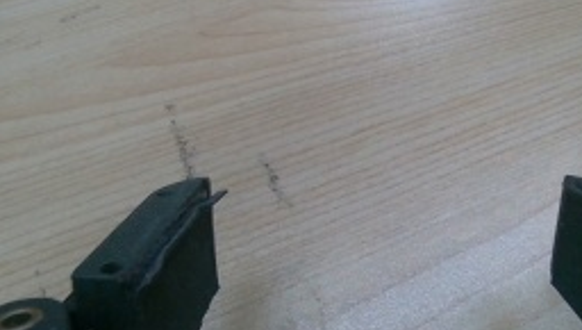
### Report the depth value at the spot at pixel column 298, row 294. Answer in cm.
The depth is 12.0 cm.

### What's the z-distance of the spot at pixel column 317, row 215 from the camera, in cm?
Estimated at 13.1 cm.

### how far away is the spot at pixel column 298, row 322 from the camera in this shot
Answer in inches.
I'd say 4.6 in.

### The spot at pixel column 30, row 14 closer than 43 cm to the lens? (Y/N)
Y.

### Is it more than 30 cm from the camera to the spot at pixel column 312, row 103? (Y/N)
N.

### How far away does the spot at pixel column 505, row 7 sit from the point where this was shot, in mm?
I'd say 166 mm.

